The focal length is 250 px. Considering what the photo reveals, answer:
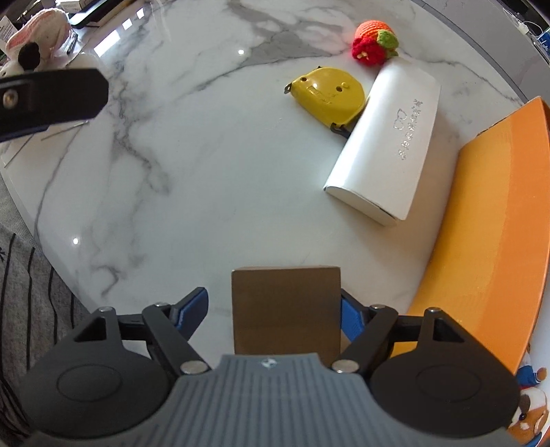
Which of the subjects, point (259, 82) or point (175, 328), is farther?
point (259, 82)

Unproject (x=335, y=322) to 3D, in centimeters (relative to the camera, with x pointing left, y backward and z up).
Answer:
(-2.9, -10.9, -4.1)

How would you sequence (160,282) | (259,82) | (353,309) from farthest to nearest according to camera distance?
(259,82), (160,282), (353,309)

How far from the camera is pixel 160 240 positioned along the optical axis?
17.5cm

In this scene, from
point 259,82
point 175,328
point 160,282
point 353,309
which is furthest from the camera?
point 259,82

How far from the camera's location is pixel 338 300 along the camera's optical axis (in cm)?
11.2

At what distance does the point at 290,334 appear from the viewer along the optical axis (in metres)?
0.107

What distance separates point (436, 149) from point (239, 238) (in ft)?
0.639

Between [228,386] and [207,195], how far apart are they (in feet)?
0.487

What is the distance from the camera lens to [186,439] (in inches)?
1.30

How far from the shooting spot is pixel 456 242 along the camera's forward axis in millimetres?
152

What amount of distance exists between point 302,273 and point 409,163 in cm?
11.7

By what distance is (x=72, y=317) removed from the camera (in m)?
0.159

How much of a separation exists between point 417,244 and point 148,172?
0.220 metres

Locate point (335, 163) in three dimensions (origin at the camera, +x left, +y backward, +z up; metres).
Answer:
(-0.049, -0.188, 0.052)

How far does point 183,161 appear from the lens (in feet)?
0.599

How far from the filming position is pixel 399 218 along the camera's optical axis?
0.507 feet

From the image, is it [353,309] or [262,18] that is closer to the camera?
[353,309]

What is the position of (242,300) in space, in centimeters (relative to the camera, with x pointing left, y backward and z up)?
(1.3, -11.1, -3.0)

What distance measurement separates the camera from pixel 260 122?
0.189 metres

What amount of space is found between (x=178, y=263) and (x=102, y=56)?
25.6 cm

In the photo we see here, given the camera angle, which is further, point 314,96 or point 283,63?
point 283,63

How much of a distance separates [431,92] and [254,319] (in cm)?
22.7
